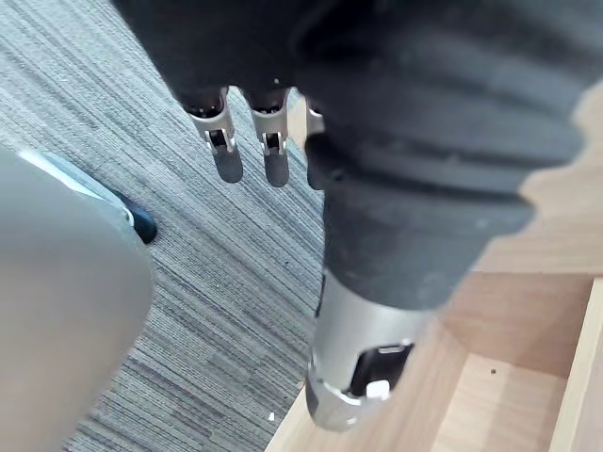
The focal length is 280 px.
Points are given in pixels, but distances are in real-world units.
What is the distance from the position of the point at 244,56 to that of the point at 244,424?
0.680m

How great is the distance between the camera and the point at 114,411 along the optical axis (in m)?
0.485

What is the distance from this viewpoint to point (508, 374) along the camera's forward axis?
67.1 centimetres

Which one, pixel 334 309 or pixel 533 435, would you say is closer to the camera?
pixel 334 309

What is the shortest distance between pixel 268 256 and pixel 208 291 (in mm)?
142

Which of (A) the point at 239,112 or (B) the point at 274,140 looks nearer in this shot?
(B) the point at 274,140

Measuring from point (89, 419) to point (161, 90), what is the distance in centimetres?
60.2

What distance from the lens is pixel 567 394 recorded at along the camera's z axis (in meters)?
0.318

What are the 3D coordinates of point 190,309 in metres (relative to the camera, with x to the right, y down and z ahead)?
(-0.231, 0.145, 0.555)

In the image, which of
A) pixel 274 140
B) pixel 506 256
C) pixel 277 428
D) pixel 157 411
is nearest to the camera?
pixel 274 140

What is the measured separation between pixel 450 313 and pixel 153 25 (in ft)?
2.458

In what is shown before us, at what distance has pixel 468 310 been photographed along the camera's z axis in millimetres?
617

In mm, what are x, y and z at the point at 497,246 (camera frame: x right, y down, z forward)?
(293, 18, 450)

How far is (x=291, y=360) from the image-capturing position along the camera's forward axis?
2.094ft

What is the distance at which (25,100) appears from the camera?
0.474 metres

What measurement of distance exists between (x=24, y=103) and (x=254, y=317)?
0.553 m

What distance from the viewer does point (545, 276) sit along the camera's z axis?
42.7cm

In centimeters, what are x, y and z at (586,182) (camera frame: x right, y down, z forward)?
(30.5, -5.8, 31.6)

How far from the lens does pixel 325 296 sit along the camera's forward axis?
2.48 inches

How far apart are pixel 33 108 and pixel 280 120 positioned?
589 mm

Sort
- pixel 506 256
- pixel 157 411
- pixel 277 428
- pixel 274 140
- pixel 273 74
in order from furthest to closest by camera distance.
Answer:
pixel 277 428 → pixel 157 411 → pixel 506 256 → pixel 274 140 → pixel 273 74

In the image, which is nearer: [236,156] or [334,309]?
[334,309]

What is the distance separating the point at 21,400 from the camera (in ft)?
0.451
